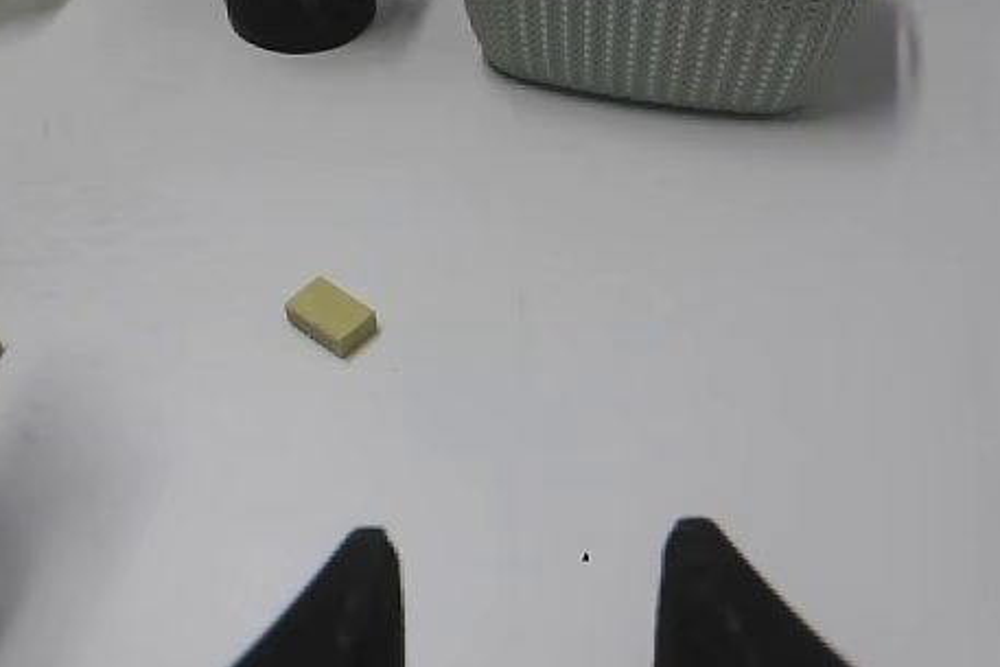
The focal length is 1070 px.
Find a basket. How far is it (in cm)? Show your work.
Location: (637, 1)
Opposite edges: (467, 7), (861, 7)
Size in the image = 861 − 467 = 394 px
Physical size ≈ 17.5 cm
Depth = focal length × physical size ÷ size in the image = 1070 × 17.5 ÷ 394 = 47.5 cm
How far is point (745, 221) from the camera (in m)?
0.466
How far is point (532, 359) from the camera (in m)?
0.416
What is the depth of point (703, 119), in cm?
50.8
